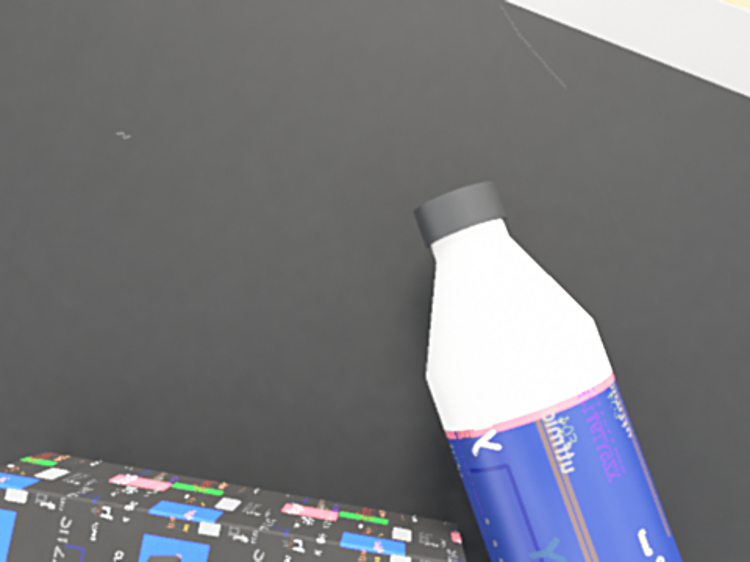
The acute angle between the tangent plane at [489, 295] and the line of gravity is 64 degrees.
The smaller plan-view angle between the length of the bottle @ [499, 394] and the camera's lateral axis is 71 degrees.
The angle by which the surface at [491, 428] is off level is 33 degrees.
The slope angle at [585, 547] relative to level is 4 degrees.
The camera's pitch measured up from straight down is 5 degrees.
